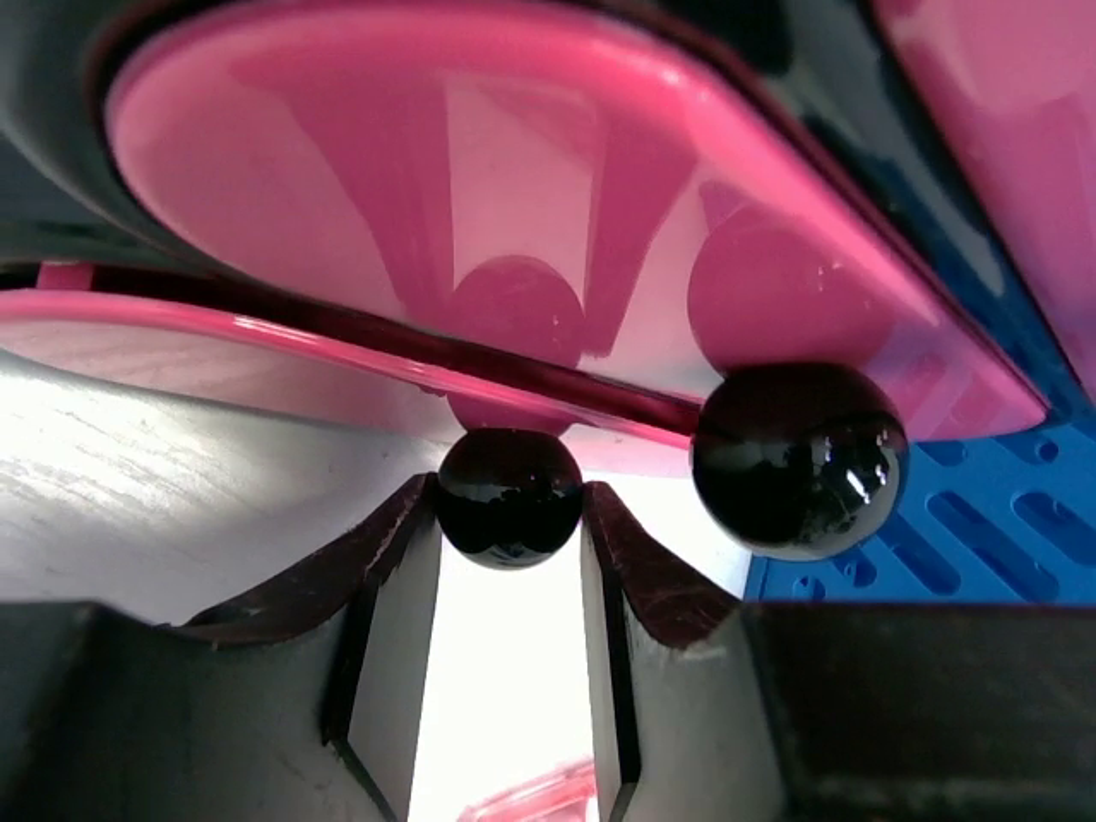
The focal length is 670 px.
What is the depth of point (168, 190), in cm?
6.1
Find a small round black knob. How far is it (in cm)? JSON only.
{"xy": [800, 446], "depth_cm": 9.6}
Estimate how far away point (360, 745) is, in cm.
8.1
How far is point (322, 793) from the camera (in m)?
0.07
